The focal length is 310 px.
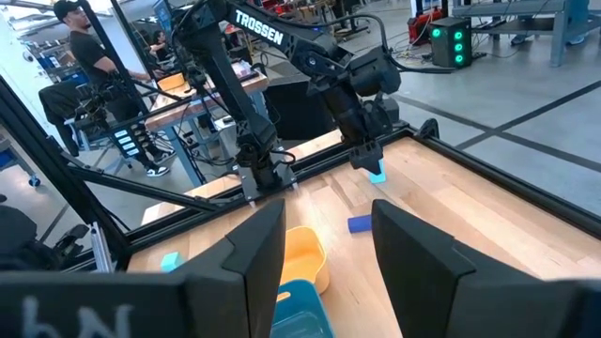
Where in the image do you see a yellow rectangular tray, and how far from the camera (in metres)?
(302,255), 0.502 metres

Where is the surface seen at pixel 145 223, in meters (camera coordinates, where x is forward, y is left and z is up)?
(0.747, 0.383, -0.143)

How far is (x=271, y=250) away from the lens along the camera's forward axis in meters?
0.086

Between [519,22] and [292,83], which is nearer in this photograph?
[292,83]

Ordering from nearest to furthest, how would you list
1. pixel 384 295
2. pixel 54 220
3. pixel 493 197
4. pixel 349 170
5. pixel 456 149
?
pixel 384 295
pixel 493 197
pixel 456 149
pixel 349 170
pixel 54 220

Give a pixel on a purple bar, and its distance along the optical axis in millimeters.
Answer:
[359, 223], 528 millimeters

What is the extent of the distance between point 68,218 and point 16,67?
7.022 feet

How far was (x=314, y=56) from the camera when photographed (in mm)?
491

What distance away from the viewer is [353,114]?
0.532 metres

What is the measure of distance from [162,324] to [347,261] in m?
0.475

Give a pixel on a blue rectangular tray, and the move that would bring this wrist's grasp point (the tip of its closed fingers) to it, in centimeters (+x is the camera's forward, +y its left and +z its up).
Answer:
(302, 314), offset (30.5, 0.6, -18.6)

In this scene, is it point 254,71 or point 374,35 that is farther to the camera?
point 374,35

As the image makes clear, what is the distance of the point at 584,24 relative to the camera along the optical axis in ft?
9.265

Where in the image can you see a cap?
(65, 8)

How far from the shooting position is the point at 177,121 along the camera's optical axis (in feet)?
5.809

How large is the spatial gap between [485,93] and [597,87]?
0.713 meters

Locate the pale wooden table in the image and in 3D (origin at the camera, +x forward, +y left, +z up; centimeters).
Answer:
[470,225], at (47.0, -26.7, -9.3)

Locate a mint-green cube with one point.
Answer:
(378, 178)

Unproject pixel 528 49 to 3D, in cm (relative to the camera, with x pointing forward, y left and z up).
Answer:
(322.7, -247.0, 126.5)

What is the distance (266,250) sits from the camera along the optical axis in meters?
0.080

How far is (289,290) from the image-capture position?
40.6 centimetres

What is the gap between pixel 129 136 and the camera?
1792mm

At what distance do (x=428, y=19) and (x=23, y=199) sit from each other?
559.7cm
